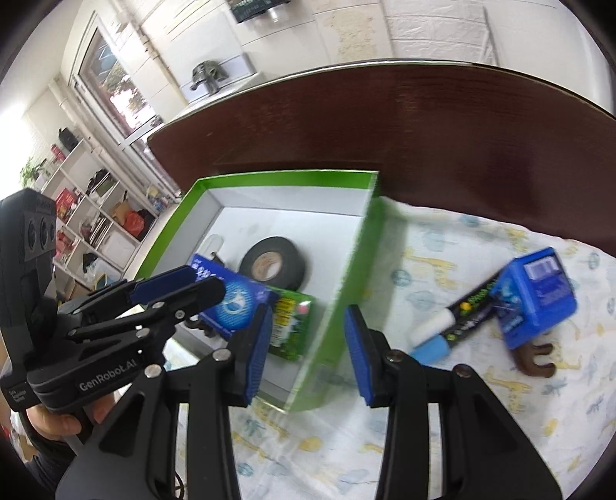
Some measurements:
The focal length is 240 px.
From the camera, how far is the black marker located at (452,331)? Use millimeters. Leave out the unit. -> 157
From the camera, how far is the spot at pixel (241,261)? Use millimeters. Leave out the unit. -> 267
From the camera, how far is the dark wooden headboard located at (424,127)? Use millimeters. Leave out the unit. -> 149
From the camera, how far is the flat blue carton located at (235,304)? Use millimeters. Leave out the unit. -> 191
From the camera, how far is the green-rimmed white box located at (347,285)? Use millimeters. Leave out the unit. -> 166
